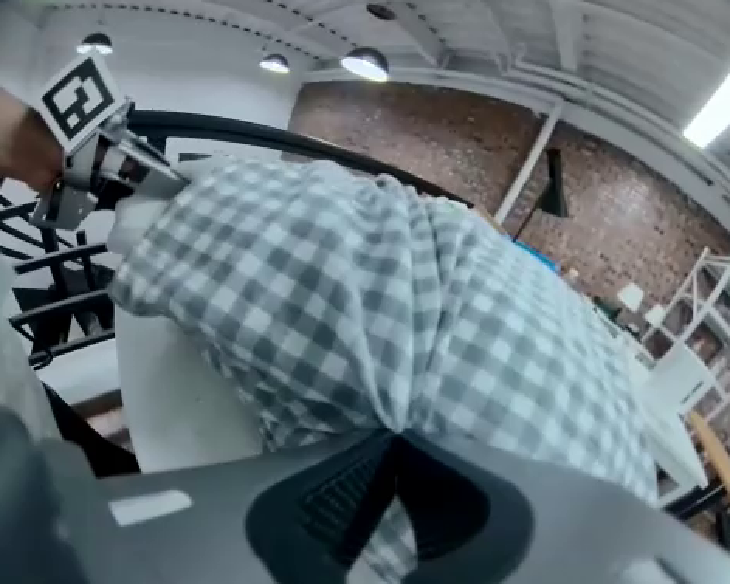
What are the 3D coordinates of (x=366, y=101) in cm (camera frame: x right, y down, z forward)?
(-6.4, -348.4, 371.9)

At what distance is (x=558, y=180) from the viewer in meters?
0.58

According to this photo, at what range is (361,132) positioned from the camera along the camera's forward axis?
3.88m

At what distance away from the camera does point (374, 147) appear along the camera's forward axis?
12.283ft

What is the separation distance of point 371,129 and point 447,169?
5.727 ft

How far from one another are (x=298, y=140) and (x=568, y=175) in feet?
9.03

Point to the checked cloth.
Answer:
[409, 319]

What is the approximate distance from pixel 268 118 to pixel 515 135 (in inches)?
217.97

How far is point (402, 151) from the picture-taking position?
3.37 m

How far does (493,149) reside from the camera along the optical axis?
2436 mm

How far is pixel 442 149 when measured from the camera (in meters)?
2.91

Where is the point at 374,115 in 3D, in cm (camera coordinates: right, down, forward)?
(8.5, -309.6, 364.8)

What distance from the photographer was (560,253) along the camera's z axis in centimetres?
207.4

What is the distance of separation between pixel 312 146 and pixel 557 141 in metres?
2.77

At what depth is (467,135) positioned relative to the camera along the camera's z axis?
2.64 meters
